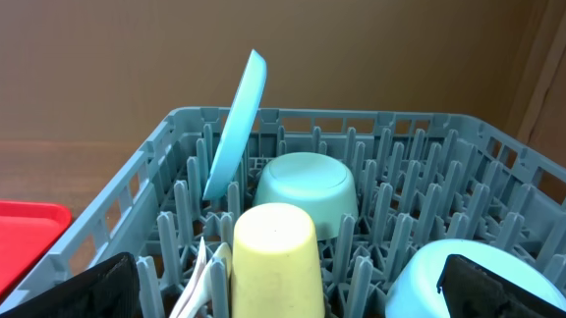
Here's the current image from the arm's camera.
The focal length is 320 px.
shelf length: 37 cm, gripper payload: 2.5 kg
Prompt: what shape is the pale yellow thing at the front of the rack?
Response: it's roughly a cylinder that's a bit narrower at the top, like an upside-down cup.

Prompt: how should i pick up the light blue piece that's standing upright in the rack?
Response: pinch it by its thin edge near the top and lift it straight up so it clears the prongs.

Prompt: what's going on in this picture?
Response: a grey dish rack with rows of prongs holds a few pastel dishes, including an upside-down yellow cup, with something red off to the left and dark gripper fingers at the bottom corners.

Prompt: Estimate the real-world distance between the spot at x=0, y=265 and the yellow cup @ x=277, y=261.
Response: 31.5 cm or so.

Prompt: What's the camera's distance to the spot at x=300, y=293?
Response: Around 21.6 cm.

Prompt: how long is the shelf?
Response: 37 cm

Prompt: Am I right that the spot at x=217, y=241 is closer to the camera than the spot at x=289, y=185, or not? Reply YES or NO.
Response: NO.

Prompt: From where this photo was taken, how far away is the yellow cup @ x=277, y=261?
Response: Approximately 20.6 cm.

